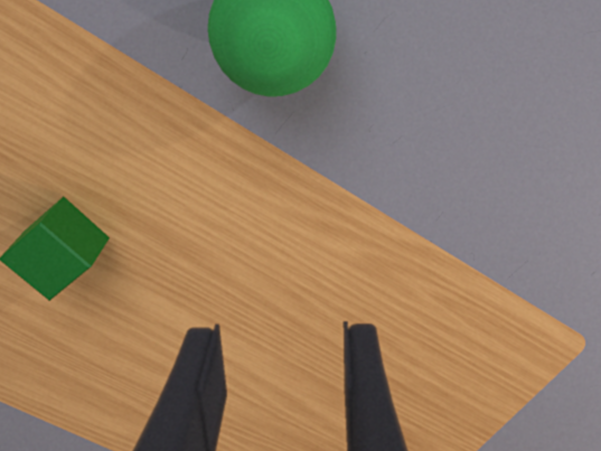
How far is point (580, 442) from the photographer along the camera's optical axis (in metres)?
0.421

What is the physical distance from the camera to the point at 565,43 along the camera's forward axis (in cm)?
30.1

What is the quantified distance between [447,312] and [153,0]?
23.9 centimetres

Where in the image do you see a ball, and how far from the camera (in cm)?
(272, 29), 24.8 cm

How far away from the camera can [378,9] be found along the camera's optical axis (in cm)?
29.6

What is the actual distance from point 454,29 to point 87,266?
0.221 m

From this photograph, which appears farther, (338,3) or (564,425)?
(564,425)

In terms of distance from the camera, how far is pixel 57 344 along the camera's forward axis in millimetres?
393

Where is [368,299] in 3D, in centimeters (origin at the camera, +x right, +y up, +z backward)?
(4.1, -4.4, -37.2)

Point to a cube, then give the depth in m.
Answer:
[55, 249], 0.323 m

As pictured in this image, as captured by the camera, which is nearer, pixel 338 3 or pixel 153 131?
pixel 338 3

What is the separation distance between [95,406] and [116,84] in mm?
218

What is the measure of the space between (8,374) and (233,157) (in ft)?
0.695

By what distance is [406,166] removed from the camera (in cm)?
33.3

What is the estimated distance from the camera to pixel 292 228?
352 millimetres

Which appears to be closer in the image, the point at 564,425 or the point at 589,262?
the point at 589,262

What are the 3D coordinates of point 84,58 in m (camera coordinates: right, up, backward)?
(-0.107, 0.083, -0.311)

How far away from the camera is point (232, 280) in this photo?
1.209ft

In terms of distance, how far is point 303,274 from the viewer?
0.365 metres
